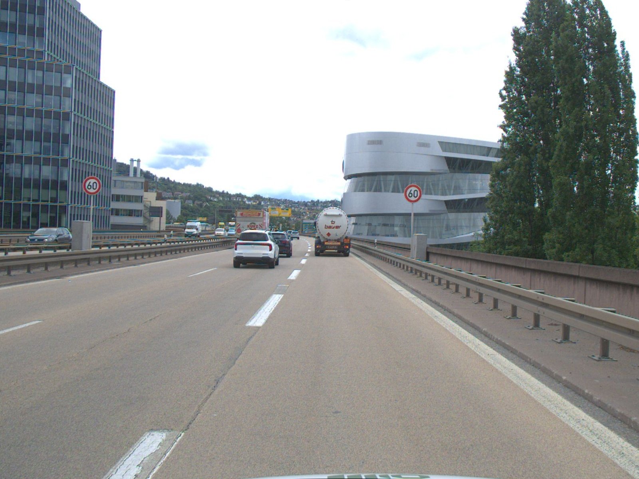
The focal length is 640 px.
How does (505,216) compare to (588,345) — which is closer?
(588,345)

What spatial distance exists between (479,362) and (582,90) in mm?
32984

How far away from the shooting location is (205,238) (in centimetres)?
5986

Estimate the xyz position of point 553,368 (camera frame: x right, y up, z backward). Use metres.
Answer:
(2.73, -1.44, -7.44)

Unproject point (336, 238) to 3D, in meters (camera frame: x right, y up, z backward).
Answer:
(1.19, 0.09, -45.25)

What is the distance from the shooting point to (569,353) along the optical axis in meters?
8.33

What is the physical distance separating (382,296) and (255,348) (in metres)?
8.41

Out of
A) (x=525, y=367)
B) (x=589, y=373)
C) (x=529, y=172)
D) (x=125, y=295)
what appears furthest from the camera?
(x=529, y=172)

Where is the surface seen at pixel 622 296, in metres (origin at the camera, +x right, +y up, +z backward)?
(4.63, -0.83, -9.69)

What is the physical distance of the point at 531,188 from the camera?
44966 mm

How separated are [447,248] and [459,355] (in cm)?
1540

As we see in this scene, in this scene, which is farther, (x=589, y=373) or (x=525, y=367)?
(x=525, y=367)

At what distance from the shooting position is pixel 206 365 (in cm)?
772

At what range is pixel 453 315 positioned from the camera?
12.9 m

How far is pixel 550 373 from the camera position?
7346 mm

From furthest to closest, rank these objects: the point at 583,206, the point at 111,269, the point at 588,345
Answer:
the point at 583,206 → the point at 111,269 → the point at 588,345

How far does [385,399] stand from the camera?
619 cm

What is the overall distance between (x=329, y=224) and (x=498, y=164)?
46.3 ft

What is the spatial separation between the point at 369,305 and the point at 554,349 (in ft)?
21.1

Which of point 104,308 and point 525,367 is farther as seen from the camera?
point 104,308

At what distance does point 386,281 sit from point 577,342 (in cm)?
1380

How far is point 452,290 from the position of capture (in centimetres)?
1792

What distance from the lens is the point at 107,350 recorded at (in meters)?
8.64
